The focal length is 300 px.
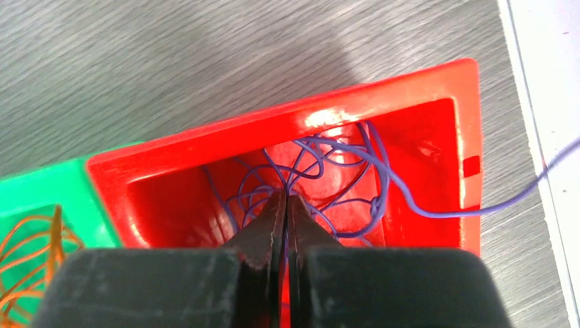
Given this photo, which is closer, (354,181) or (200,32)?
(200,32)

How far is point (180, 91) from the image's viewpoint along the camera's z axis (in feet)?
0.501

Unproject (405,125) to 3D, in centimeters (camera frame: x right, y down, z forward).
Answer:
(5.0, -1.7, 12.8)

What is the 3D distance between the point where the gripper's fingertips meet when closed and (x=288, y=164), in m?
0.026

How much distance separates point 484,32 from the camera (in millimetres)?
166

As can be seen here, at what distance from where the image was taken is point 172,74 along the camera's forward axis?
0.491 feet

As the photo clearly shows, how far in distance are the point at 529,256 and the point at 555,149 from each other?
0.274 feet

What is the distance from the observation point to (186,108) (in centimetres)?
15.6

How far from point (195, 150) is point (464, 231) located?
0.343ft

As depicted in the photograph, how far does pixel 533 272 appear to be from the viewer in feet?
0.751

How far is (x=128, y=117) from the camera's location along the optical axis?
15.3 centimetres

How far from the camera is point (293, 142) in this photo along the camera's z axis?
0.162 m

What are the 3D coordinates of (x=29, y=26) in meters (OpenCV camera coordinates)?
(-0.121, -0.064, 0.135)

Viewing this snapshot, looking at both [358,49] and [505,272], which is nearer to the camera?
[358,49]

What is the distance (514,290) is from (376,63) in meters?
0.214

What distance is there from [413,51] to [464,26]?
3.2 centimetres

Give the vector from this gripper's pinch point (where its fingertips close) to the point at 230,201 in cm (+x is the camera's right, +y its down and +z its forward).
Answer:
(-3.2, 0.4, 2.0)

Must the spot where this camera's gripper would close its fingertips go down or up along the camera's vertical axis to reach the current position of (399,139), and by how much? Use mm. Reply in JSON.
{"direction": "up", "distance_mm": 29}

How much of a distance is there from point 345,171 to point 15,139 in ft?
0.573

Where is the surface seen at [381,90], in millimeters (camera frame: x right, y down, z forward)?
(27, -22, 88)

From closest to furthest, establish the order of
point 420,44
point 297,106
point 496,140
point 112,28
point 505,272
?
1. point 297,106
2. point 112,28
3. point 420,44
4. point 496,140
5. point 505,272

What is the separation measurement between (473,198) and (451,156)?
0.019 m

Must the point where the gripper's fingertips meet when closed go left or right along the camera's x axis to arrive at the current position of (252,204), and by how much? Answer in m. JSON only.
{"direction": "left", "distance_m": 0.020}

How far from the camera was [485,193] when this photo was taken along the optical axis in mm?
199

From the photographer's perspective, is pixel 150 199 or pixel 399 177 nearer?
pixel 150 199

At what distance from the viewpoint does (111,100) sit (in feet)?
0.490

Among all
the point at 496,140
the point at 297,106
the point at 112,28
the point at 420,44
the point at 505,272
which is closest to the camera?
the point at 297,106
